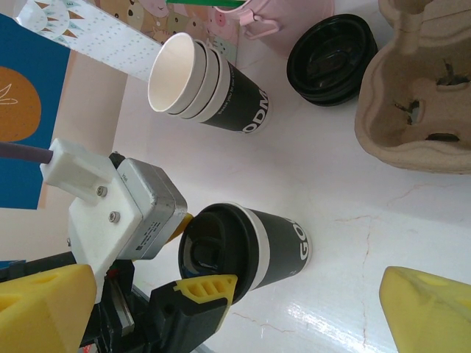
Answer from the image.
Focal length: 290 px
If someone wants the gripper to back off from the black lid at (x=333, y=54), which way, left or right, should they move it in the camera's view?
(A) left
(B) right
-> (A) left
If a plate must go to the right of both the black lid and the cup in the image, which one must it go beside, the cup or the black lid?
(A) the black lid
(B) the cup
-> (A) the black lid
